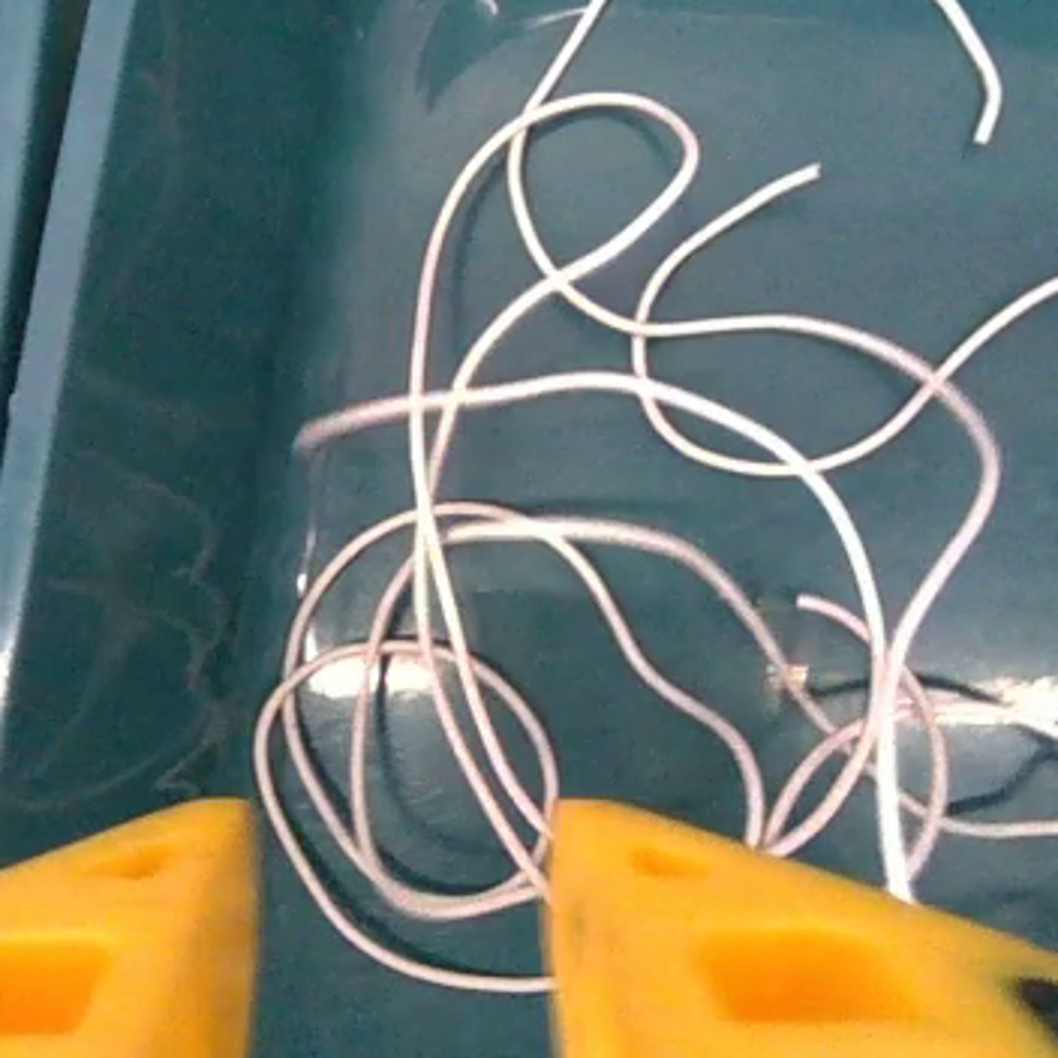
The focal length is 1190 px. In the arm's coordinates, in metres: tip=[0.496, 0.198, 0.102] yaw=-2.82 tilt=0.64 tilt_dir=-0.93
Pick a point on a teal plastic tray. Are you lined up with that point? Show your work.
Teal plastic tray: pixel (79, 281)
Where the gripper would land if lowered vertically: (526, 736)
Error right in the image ≈ -0.040 m
Error up in the image ≈ 0.054 m
Image right, in the arm's axes = (cos(yaw), sin(yaw)) = (cos(-2.82), sin(-2.82)) = (-0.949, -0.316)
Image up, in the arm's axes = (-sin(yaw), cos(yaw)) = (0.316, -0.949)
Move = error right · image right + error up · image up = -0.040 · (-0.949, -0.316) + 0.054 · (0.316, -0.949) = (0.055, -0.039) m
Goal = tip + move = (0.496, 0.198) + (0.055, -0.039) = (0.551, 0.159) m
Distance to move = √(0.055² + (-0.039)²) = 0.067 m
Lined up (within 0.02 m)? 0.067 ≥ 0.02, so no
